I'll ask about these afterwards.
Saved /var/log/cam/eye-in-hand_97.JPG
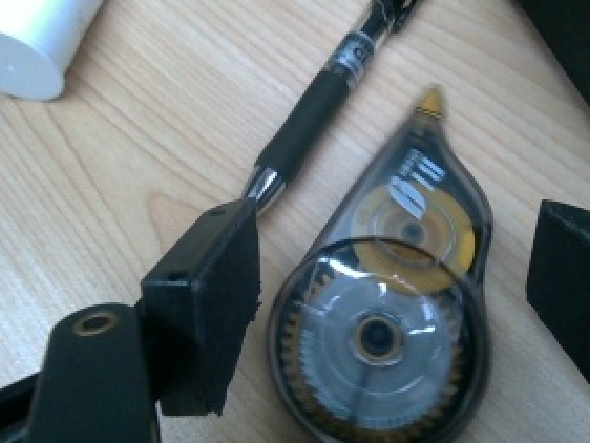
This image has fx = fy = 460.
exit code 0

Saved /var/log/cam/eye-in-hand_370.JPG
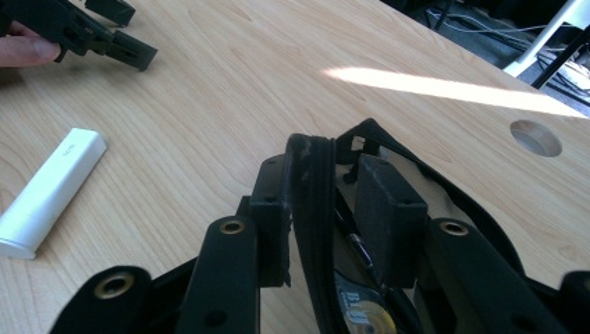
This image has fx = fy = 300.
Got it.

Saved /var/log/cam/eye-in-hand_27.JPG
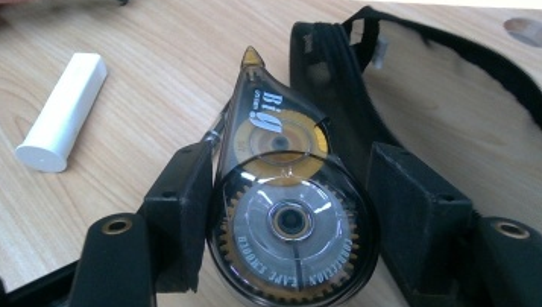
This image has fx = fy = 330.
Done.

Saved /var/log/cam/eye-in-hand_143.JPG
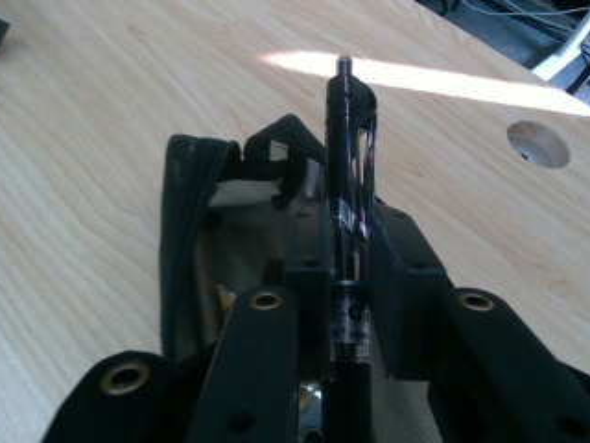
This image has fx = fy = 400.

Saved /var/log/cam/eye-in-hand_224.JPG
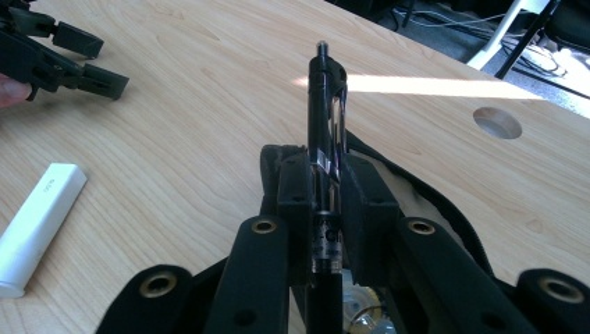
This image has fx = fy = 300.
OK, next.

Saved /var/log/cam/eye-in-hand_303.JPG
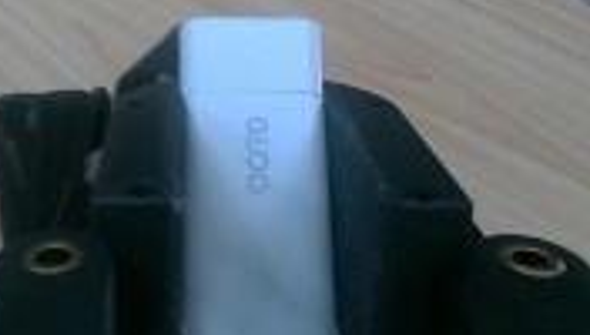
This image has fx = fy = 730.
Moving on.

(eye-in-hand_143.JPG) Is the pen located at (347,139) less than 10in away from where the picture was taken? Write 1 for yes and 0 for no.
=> 1
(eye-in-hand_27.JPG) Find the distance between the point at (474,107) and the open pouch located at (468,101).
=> 0.3in
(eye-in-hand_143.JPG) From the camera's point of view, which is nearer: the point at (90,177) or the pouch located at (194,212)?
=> the pouch located at (194,212)
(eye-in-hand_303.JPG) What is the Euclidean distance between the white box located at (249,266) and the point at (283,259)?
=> 0.2in
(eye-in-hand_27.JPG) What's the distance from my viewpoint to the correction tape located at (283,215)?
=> 3.5in
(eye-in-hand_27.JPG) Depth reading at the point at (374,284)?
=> 6.9in
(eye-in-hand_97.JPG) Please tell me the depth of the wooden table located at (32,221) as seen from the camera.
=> 5.1in
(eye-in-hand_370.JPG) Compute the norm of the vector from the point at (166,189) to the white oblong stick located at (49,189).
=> 2.7in
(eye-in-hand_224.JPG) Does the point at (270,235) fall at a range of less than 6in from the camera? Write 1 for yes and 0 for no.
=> 1
